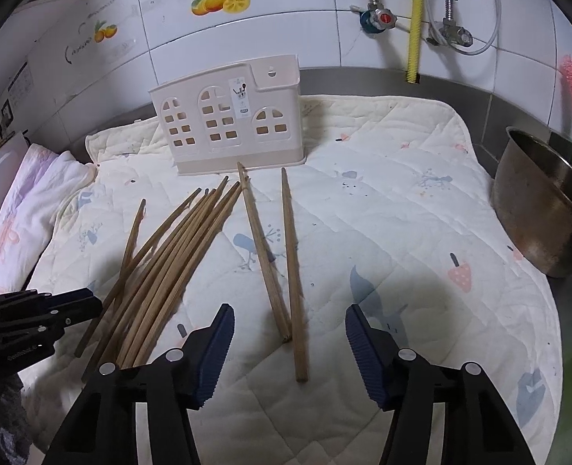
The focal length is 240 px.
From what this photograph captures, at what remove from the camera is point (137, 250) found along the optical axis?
0.757 ft

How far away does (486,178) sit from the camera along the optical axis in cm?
25.3

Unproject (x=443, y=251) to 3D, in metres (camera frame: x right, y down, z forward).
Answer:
(0.137, 0.014, 0.178)

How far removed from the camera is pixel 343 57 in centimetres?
31.7

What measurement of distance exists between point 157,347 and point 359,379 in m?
0.14

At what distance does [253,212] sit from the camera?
9.59 inches

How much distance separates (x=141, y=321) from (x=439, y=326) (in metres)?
0.23

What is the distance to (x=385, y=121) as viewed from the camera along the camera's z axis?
0.34 metres

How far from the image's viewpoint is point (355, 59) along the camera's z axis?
317 mm

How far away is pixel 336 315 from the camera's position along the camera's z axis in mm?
154

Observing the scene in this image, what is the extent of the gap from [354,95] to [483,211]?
267 millimetres

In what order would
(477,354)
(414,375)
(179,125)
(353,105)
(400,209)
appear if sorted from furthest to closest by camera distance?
(353,105)
(179,125)
(400,209)
(477,354)
(414,375)

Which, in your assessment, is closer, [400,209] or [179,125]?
[400,209]

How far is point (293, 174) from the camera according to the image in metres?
0.29

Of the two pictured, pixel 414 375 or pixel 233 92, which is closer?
pixel 414 375

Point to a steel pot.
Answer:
[542, 216]

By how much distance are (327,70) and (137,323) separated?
417mm

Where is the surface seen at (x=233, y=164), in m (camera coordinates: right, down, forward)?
(-0.071, -0.092, 0.310)
